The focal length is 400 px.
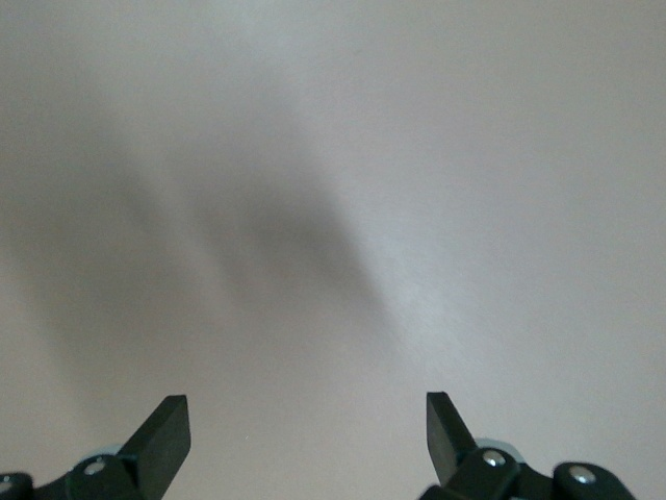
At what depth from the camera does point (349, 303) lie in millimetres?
347

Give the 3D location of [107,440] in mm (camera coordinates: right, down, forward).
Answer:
(-205, 170, 359)

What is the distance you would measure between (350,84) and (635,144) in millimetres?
244

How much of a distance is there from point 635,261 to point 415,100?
229 millimetres

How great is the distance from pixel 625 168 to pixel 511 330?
166mm

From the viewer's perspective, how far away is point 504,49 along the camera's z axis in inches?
13.28

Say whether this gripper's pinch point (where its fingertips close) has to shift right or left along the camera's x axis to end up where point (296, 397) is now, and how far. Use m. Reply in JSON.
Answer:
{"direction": "left", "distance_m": 0.024}

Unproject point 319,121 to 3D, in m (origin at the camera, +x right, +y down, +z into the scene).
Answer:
(-0.014, -0.112, 0.347)

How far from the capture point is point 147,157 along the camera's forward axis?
0.355m

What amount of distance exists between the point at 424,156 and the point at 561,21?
0.161m

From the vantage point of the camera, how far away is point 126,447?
0.377 feet

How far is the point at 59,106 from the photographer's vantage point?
1.176 ft

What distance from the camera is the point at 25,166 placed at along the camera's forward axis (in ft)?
1.181

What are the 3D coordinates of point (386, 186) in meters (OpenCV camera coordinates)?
(0.043, -0.055, 0.344)

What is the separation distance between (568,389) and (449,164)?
0.708 ft

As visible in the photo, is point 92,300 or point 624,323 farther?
point 92,300

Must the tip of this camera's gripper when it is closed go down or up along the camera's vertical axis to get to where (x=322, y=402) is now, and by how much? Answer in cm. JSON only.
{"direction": "down", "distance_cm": 7.1}

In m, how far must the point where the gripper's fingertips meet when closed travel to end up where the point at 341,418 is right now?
0.203

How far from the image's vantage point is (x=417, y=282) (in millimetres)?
343

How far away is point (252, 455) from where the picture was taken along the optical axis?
35.3 centimetres

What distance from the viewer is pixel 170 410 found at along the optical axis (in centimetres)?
13.4

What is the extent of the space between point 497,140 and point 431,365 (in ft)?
0.653

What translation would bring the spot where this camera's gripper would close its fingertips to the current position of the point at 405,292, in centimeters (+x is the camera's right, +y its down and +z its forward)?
(7.0, -2.5, 18.0)

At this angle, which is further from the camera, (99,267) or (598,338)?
(99,267)
